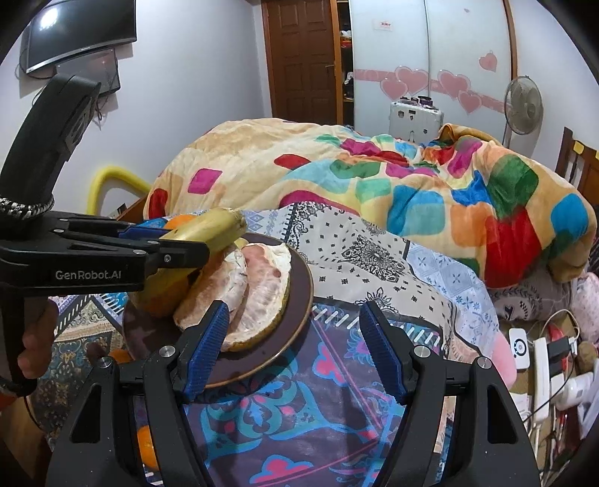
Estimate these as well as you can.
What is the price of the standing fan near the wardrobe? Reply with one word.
Unknown
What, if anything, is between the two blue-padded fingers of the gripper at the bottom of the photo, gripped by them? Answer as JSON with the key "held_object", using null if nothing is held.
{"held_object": null}
Guess how far pixel (120, 187) is from the lens. Tell me briefly.
Maybe 104.4 centimeters.
Give me the range from the camera to the brown plate at (300, 289). Tell me briefly.
20.1 centimeters.
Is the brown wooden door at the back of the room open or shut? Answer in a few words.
It is shut.
Compute the depth of pixel (176, 141) in camera coordinates. Tell me briefly.
Its depth is about 137.1 centimeters.
